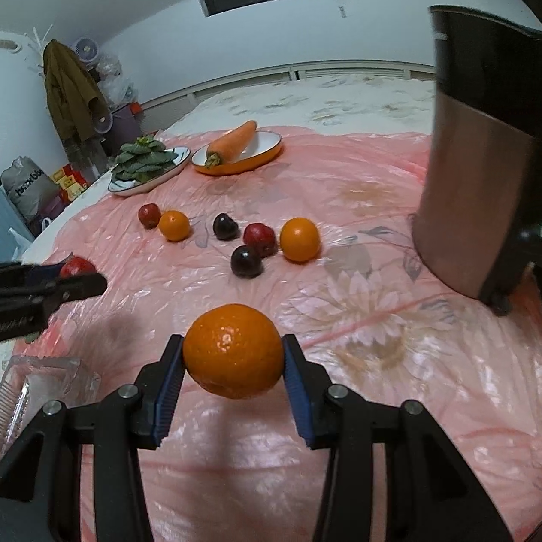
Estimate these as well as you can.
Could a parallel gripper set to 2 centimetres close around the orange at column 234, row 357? Nope
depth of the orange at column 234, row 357 0.094 metres
